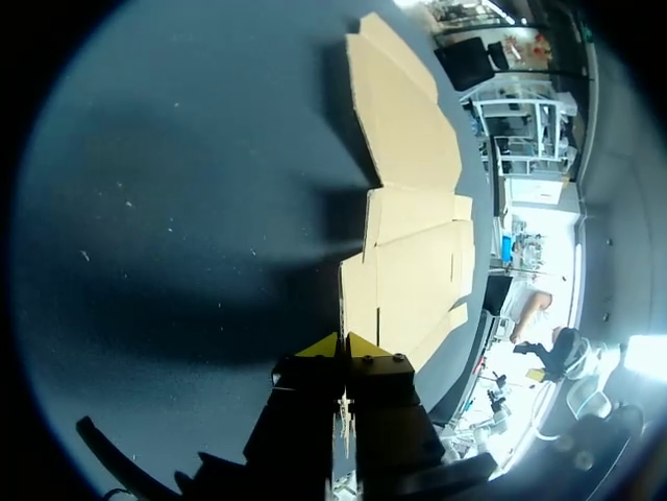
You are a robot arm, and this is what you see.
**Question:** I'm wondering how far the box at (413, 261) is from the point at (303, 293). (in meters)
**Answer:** 0.11 m

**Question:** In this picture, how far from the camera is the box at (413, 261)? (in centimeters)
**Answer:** 19 cm

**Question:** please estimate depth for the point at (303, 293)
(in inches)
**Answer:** 4 in

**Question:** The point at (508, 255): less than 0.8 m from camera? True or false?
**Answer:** false

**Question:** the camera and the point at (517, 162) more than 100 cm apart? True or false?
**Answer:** true

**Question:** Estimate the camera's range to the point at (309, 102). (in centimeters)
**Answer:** 10 cm

